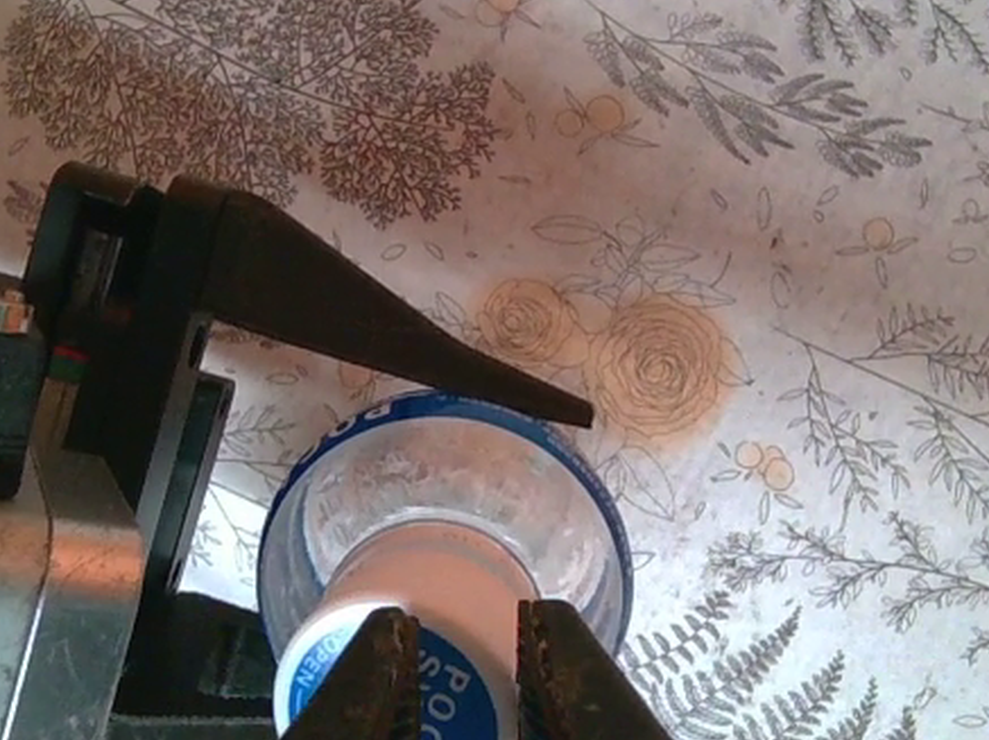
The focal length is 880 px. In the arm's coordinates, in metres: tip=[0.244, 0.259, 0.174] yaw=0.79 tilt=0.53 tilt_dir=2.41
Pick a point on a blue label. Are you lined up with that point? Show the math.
Blue label: at (460, 718)
Going straight down, the gripper lands at: (474, 646)
Error right in the picture ≈ -0.001 m
Error up in the picture ≈ -0.007 m
Picture right, in the arm's axes = (cos(yaw), sin(yaw)) = (cos(0.79), sin(0.79)) = (0.704, 0.710)
Picture up, in the arm's axes = (-sin(yaw), cos(yaw)) = (-0.710, 0.704)
Move = error right × picture right + error up × picture up = -0.001 × (0.704, 0.710) + (-0.007) × (-0.710, 0.704) = (0.004, -0.006) m
Target = tip + move = (0.244, 0.259) + (0.004, -0.006) = (0.248, 0.253) m
Length of the move = √(0.004² + (-0.006)²) = 0.007 m
Lined up (within 0.02 m)? 0.007 < 0.02, so yes
